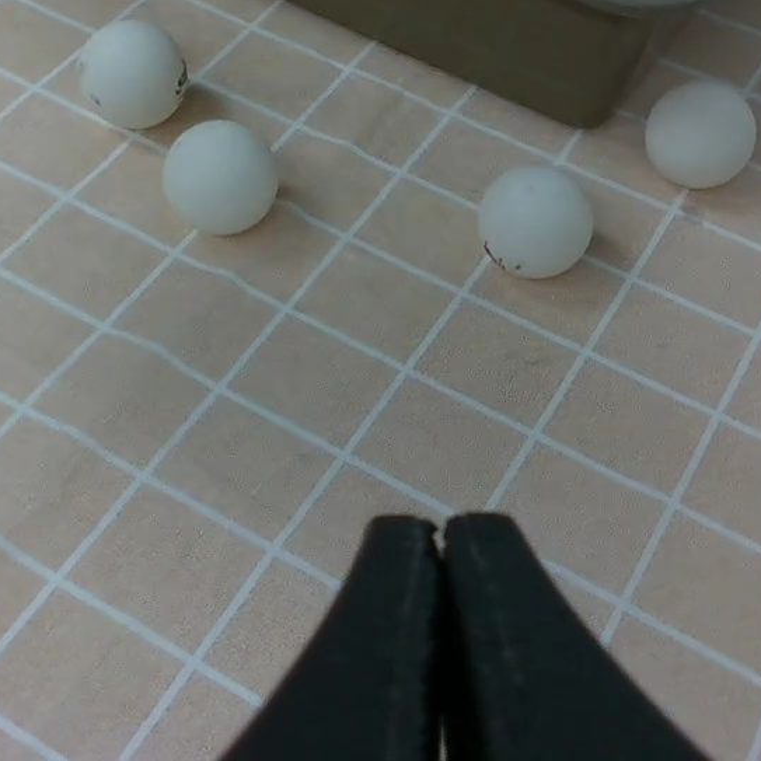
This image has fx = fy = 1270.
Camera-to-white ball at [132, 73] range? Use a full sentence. Measured from the camera, the white ball at [132, 73] is 46.2 cm away.
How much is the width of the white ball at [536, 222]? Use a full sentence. From the image, the width of the white ball at [536, 222] is estimated at 3.9 cm.
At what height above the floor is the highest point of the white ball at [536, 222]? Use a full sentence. Measured up from the floor, the highest point of the white ball at [536, 222] is at 3.7 cm.
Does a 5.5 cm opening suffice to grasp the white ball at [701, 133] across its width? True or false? True
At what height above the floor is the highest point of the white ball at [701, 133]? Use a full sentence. Measured up from the floor, the highest point of the white ball at [701, 133] is at 3.6 cm.
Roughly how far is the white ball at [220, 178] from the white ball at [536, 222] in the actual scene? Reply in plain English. Straight-line distance, the white ball at [220, 178] to the white ball at [536, 222]: 10.7 cm.
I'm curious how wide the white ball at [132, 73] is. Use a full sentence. The span of the white ball at [132, 73] from edge to edge is 3.7 cm.
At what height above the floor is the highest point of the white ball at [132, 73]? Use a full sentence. The top of the white ball at [132, 73] is 3.7 cm above the floor.
